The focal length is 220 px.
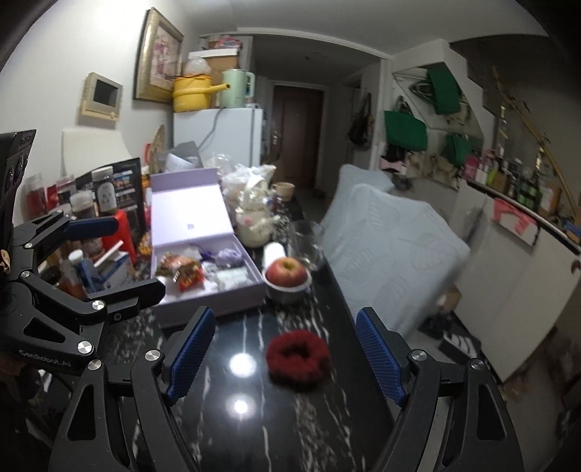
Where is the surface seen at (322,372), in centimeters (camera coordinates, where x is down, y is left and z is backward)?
(17.9, -5.3, -28.4)

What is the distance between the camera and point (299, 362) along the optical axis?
29.4 centimetres

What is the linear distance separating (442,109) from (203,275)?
7.910 feet

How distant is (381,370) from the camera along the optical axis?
0.262 ft

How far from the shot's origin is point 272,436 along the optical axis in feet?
0.704

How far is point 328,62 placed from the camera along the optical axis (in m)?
1.931

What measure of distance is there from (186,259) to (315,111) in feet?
12.810

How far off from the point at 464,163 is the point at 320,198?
2.414 m

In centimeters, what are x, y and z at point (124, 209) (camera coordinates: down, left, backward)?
(-10.9, 45.4, -50.4)

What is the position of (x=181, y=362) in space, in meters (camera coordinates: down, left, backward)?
(0.045, 0.041, -0.072)

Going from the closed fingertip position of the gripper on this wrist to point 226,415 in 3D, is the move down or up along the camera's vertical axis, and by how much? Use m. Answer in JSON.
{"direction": "down", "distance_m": 0.192}

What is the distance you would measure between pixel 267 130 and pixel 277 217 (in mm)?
3439

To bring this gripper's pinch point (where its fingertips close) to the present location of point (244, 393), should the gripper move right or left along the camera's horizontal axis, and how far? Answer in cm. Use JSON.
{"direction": "left", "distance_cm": 6.1}

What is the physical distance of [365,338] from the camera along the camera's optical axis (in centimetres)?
10.0

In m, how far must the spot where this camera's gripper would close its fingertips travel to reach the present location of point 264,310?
0.315

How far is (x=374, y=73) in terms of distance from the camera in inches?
63.54

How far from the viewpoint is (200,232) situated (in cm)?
55.5

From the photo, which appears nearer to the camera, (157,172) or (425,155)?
(157,172)

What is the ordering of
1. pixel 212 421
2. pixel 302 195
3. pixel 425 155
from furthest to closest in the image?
1. pixel 302 195
2. pixel 425 155
3. pixel 212 421

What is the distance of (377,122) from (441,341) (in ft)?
6.041

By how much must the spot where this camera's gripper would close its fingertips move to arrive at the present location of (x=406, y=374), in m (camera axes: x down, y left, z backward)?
(0.011, -0.044, 0.064)

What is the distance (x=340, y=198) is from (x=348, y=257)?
512 mm

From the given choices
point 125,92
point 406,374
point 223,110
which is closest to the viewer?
point 406,374

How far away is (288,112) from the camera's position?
11.161 ft

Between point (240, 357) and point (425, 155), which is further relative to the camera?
point (425, 155)

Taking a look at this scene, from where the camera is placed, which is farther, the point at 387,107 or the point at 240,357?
the point at 387,107

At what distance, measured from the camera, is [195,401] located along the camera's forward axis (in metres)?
0.246
